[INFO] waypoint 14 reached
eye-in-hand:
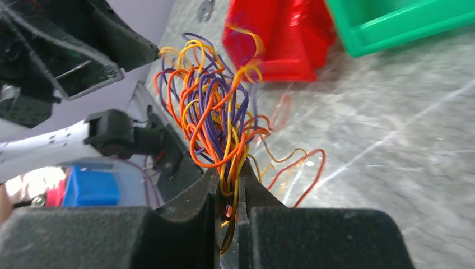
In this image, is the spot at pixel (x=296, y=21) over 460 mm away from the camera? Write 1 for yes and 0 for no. 0
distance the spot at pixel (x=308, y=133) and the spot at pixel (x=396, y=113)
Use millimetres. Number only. 96
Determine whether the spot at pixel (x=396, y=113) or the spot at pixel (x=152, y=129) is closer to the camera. spot at pixel (x=396, y=113)
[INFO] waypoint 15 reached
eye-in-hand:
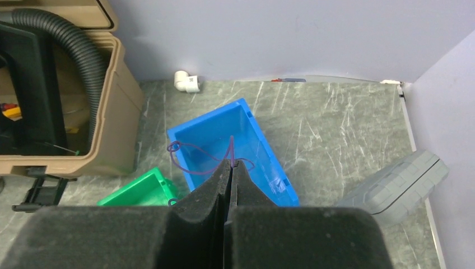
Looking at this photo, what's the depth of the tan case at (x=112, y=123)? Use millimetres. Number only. 411
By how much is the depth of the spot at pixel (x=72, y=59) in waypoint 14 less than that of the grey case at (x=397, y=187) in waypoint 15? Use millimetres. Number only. 74
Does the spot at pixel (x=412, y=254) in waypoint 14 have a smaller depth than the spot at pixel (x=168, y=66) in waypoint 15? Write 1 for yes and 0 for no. 1
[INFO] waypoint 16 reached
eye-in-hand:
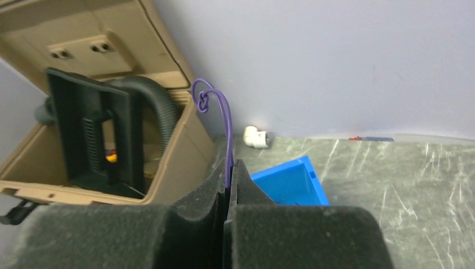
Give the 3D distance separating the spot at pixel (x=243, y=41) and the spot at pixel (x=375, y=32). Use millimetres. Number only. 192
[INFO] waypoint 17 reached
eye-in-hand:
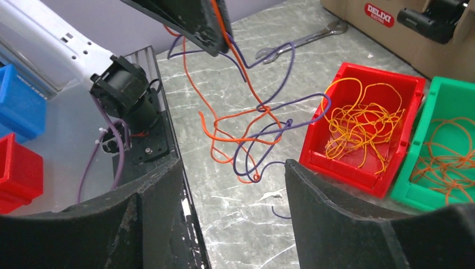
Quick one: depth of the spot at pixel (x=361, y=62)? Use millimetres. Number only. 496
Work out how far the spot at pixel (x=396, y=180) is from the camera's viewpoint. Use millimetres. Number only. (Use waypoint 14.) 220
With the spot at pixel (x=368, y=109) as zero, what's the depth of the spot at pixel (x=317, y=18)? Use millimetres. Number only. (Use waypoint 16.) -114
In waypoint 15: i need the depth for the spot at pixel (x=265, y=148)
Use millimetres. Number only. 415
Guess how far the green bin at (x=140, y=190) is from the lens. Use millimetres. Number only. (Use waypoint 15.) 464
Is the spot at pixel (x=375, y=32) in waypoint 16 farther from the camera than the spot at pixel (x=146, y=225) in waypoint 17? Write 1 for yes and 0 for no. 1
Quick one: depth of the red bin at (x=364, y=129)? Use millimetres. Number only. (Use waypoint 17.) 401
